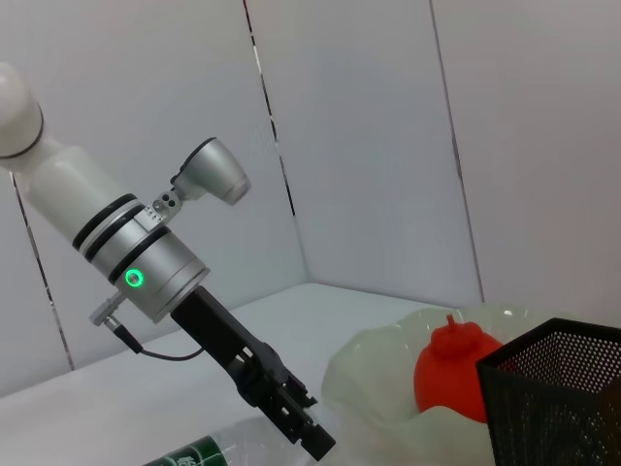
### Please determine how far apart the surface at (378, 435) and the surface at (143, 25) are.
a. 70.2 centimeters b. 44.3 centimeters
a

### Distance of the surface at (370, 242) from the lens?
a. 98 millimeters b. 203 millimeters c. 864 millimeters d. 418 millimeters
c

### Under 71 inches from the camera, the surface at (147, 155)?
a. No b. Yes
b

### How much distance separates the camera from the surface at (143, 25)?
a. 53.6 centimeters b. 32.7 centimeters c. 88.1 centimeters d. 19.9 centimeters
c

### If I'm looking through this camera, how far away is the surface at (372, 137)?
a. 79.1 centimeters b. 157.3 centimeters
a

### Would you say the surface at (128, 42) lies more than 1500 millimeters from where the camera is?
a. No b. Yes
a

